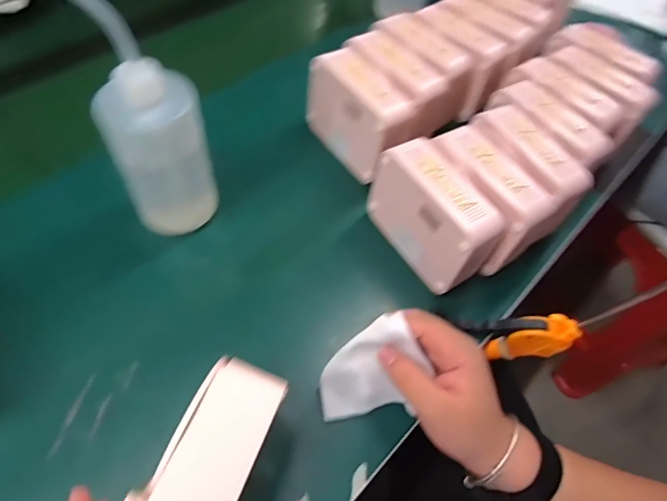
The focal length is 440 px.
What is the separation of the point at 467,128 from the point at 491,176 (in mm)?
65

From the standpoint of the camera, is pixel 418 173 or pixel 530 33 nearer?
pixel 418 173

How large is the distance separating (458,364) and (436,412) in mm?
39

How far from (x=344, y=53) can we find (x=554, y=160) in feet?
0.798

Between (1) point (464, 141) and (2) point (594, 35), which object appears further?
(2) point (594, 35)

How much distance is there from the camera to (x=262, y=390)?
28.0 cm

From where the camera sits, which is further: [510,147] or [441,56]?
[441,56]

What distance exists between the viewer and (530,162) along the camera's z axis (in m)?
0.413

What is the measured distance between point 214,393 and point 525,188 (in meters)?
0.309

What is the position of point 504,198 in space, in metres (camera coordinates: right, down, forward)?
(0.149, -0.045, 0.385)

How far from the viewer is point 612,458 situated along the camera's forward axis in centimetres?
116.3

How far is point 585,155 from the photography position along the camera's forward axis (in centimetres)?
42.3

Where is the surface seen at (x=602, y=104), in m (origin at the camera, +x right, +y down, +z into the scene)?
(0.282, -0.154, 0.465)

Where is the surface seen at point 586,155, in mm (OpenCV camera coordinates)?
(242, -90, 423)

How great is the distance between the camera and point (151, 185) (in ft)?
1.324

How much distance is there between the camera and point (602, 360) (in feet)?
3.396

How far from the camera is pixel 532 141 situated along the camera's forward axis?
428mm

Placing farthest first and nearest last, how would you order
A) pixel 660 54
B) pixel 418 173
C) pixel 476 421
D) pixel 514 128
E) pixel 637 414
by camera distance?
pixel 637 414 → pixel 660 54 → pixel 514 128 → pixel 418 173 → pixel 476 421

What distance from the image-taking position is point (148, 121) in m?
0.352

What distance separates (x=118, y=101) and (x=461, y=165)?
0.946 feet

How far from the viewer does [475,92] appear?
533 mm

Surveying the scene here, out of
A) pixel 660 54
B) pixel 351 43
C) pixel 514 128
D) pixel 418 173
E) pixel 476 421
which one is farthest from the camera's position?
pixel 660 54

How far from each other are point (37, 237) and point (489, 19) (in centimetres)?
57.9
